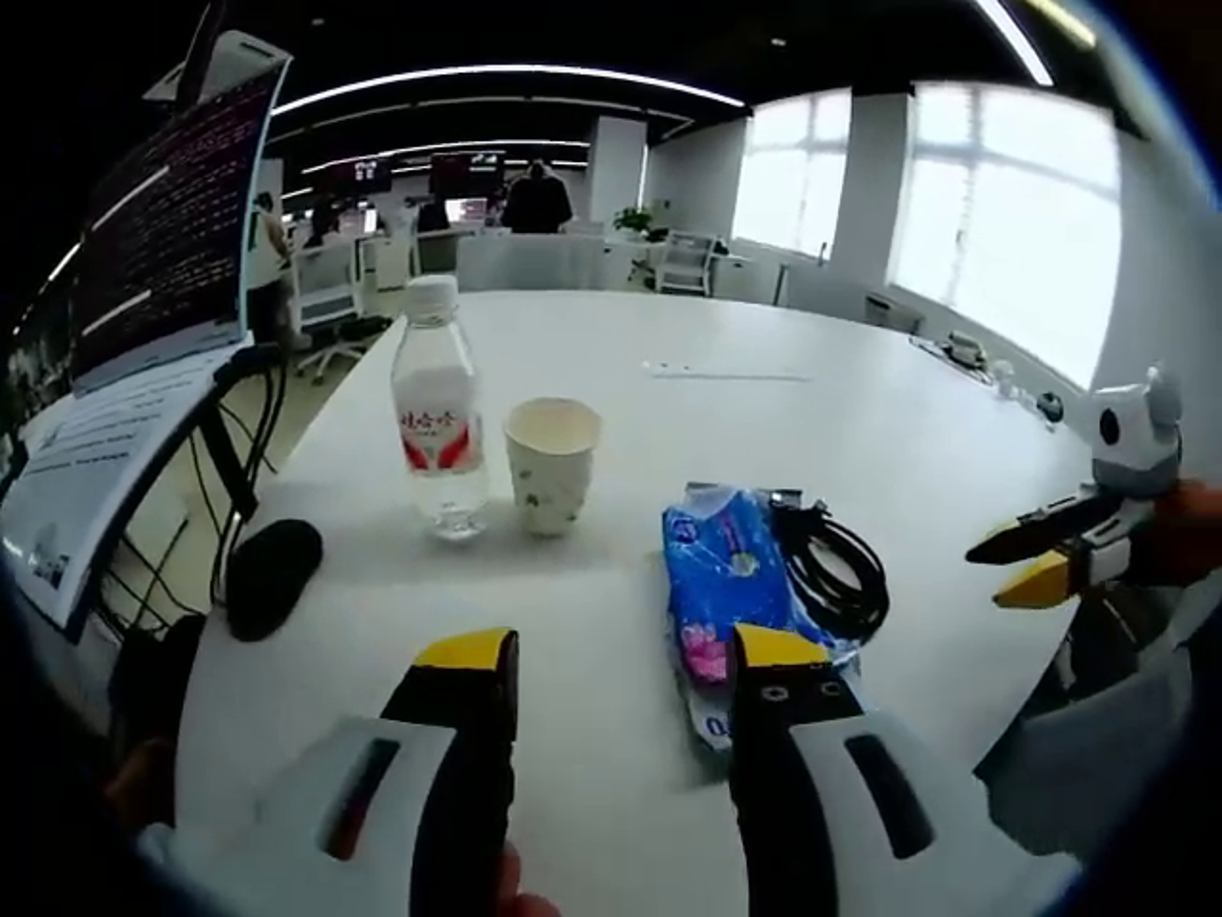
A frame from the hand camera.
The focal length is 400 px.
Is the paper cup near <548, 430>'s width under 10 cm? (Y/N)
Y.
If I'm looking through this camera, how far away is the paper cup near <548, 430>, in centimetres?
Around 28.7 cm.
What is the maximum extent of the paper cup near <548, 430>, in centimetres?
Around 9.7 cm.
